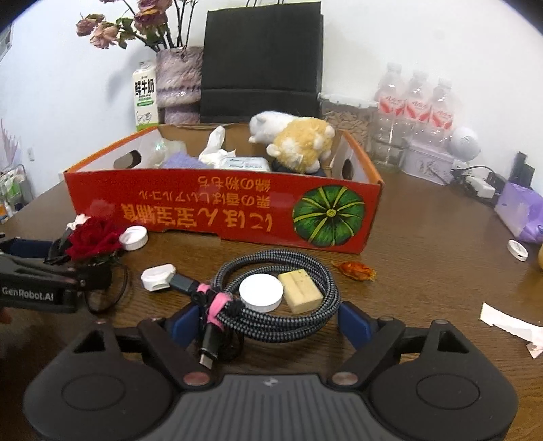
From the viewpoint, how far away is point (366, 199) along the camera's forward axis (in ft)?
0.616

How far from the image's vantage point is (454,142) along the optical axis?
0.428m

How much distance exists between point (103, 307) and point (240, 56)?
0.508 metres

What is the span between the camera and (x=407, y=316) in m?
0.167

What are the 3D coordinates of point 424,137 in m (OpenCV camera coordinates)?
(0.328, -0.233, 0.440)

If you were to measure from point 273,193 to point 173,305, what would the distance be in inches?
4.46

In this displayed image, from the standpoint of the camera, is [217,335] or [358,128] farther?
[358,128]

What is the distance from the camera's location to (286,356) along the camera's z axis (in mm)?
143

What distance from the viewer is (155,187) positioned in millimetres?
202

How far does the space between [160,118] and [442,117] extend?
690 mm

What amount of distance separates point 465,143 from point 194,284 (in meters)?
0.598

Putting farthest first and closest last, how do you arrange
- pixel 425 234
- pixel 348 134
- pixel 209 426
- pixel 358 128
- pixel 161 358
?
pixel 358 128 > pixel 348 134 > pixel 425 234 > pixel 161 358 > pixel 209 426

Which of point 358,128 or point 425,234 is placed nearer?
point 425,234

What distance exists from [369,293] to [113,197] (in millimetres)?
252

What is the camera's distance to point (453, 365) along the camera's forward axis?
0.167 ft

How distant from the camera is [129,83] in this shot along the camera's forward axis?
1.957ft

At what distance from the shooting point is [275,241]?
226mm

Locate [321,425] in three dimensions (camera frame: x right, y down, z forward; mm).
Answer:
(10, 36, 40)

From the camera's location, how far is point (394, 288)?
191 mm

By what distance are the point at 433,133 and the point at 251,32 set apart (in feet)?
1.452

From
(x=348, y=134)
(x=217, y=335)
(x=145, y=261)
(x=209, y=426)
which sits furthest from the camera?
(x=348, y=134)

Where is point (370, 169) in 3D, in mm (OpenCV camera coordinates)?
(89, -69, 211)
